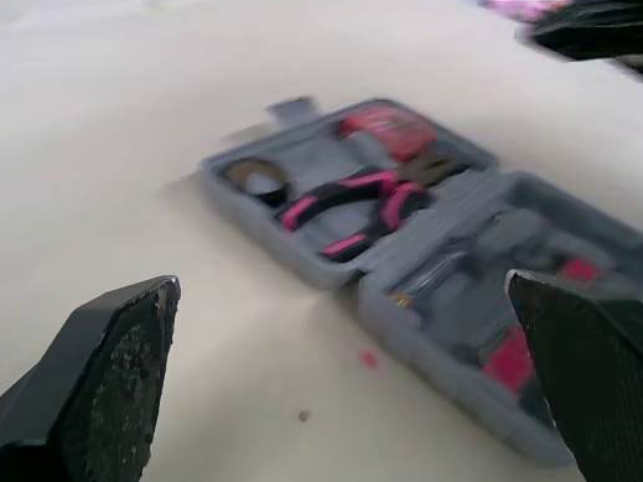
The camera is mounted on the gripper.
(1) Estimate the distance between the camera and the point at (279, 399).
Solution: I'd say 197 mm.
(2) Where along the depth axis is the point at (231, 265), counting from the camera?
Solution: Maybe 247 mm.
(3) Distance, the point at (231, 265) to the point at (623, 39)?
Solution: The distance is about 222 mm.
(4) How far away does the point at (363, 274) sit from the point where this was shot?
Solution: It's roughly 241 mm from the lens.
